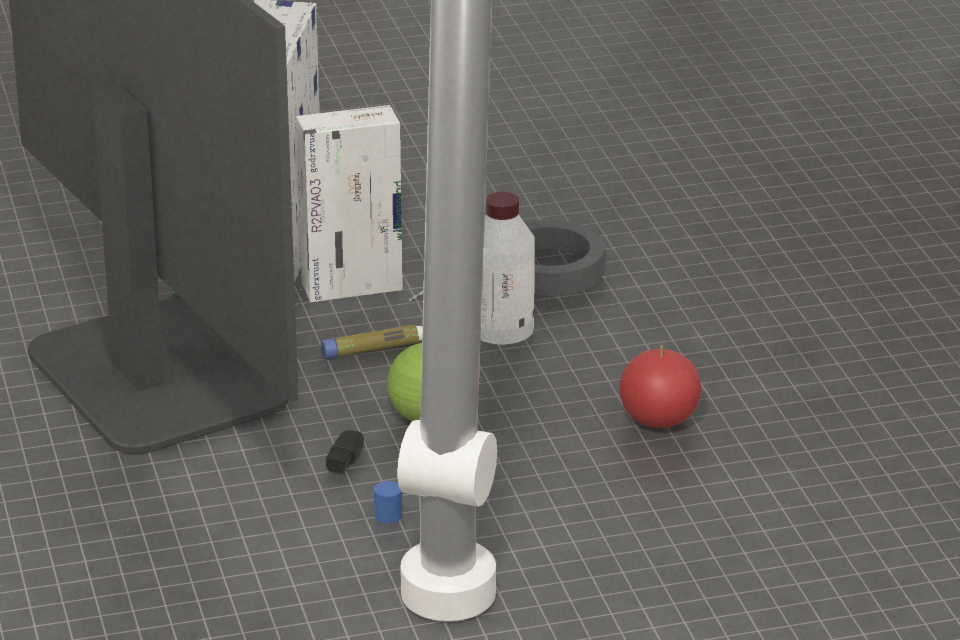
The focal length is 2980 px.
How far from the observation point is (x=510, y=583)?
2394 mm

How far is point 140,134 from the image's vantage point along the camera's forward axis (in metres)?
2.512

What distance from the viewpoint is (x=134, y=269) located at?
8.431 ft

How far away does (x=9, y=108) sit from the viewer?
3139 millimetres

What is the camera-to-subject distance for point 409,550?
7.793 ft

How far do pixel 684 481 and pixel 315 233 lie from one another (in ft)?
1.482

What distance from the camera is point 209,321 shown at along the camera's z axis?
2513 millimetres

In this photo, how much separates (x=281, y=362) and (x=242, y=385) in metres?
0.242

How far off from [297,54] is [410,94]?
0.432 m

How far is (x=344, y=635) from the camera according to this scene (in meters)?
2.333

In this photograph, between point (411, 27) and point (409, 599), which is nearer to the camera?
point (409, 599)

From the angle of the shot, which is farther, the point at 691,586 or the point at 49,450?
the point at 49,450

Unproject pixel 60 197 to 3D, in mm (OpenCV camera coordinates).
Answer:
(-418, -122, 2966)

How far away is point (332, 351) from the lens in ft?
8.817

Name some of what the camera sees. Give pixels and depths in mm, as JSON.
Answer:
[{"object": "box", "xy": [350, 202], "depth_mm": 2743}, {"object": "plug", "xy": [344, 451], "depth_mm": 2535}]

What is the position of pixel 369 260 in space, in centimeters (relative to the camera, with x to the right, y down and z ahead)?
(-10.3, -5.6, 277.9)

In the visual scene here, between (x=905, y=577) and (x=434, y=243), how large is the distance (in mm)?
496

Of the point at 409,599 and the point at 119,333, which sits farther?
the point at 119,333
